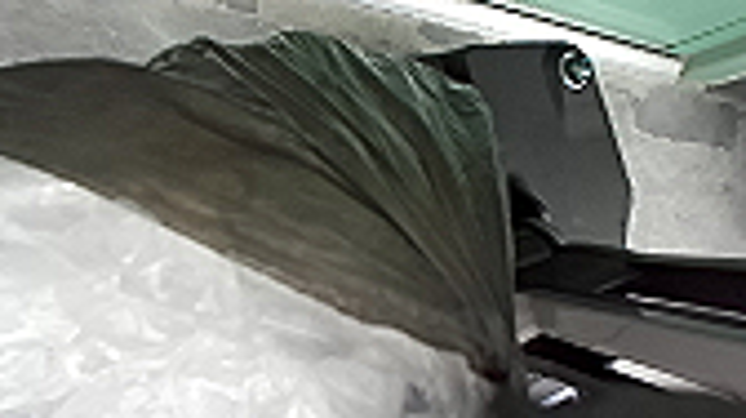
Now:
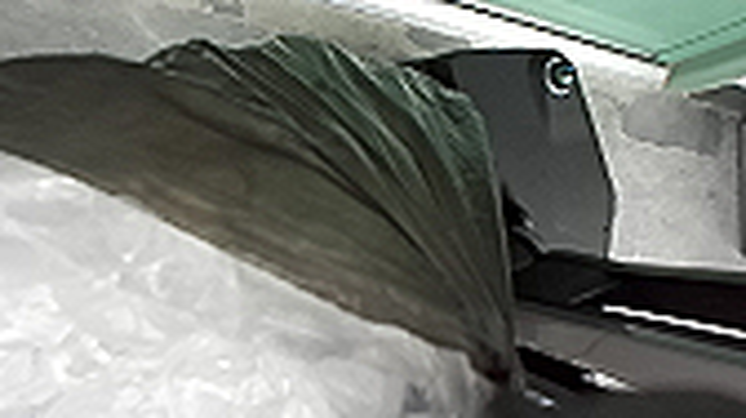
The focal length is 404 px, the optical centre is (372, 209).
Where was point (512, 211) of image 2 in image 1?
[528, 205]
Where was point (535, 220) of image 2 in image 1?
[552, 213]
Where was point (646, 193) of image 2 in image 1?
[659, 188]
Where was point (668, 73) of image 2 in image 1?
[681, 68]
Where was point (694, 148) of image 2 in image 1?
[709, 144]
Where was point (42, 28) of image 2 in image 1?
[62, 29]
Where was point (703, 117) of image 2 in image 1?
[718, 112]
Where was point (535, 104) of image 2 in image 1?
[550, 99]
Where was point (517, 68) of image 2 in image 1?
[532, 64]
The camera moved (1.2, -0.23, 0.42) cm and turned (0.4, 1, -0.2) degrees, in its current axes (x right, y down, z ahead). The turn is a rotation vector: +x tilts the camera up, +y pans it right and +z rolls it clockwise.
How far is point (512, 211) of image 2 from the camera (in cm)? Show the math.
Match in image 1: (528, 205)
Lens distortion: small
With the camera's turn undone = (528, 205) rotated by (-0.4, -1, 0.2) degrees = (520, 208)
Disparity in x = 520 - 512 = 8 px, too small to triangulate
Estimated depth: about 53.4 cm
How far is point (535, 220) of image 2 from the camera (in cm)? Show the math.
Match in image 1: (552, 213)
Lens distortion: small
With the camera's turn undone = (552, 213) rotated by (-0.4, -1, 0.2) degrees = (544, 216)
Disparity in x = 544 - 535 = 9 px, too small to triangulate
Estimated depth: about 54.2 cm
